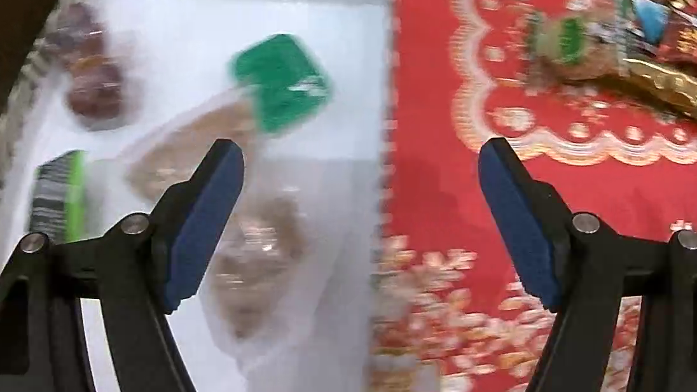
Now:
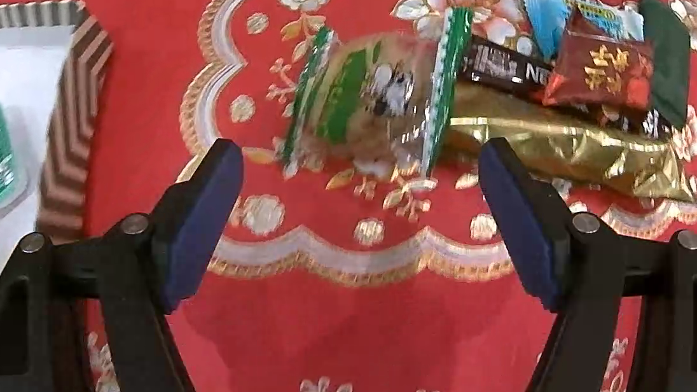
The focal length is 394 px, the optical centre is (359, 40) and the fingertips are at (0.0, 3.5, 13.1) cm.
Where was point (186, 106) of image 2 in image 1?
[453, 50]
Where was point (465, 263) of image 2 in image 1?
[631, 154]
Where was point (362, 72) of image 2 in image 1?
[581, 26]
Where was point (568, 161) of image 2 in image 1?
[674, 90]
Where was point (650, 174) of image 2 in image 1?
out of view
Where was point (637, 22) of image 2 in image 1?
out of view
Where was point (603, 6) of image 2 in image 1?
[682, 13]
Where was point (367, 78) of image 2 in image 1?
[583, 29]
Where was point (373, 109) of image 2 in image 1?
[595, 42]
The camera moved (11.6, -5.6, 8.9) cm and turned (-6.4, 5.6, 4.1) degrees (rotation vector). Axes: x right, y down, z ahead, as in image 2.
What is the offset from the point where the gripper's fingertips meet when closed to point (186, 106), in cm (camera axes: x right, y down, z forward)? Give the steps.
Same point in image 1: (453, 50)
Lens distortion: too large to triangulate
Depth by eye ~ 16.6 cm
Right of the camera ~ -7.9 cm
Down from the camera ~ 3.0 cm
Offset = (right, down, depth) - fingertips = (-7.9, 3.0, 16.6) - (0.0, 3.5, 13.1) = (-7.9, -0.5, 3.5) cm
Is that point where the fingertips would close? no
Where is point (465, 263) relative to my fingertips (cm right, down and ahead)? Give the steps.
Same point in image 1: (631, 154)
Lens distortion: large, but it mostly cancels out here
Without the rotation = (631, 154) rotated by (6.4, -5.6, -4.1) degrees = (578, 86)
Parallax in y = 86 - 263 = -177 px
Pixels from centre = 86 - 40 = 46 px
Depth = (focal length * move down - pixels from centre * move ahead) / parallax = (394 * (-5.6) - 46 * 8.9) / (-177) = (-2206.4 - 409.4) / (-177) = -2615.8 / (-177) = 14.8 cm
Right of the camera ~ 4.6 cm
Down from the camera ~ 9.8 cm
Offset = (right, down, depth) - fingertips = (4.6, 9.8, 14.8) - (0.0, 3.5, 13.1) = (4.6, 6.3, 1.7) cm
Is that point where the fingertips would close? no
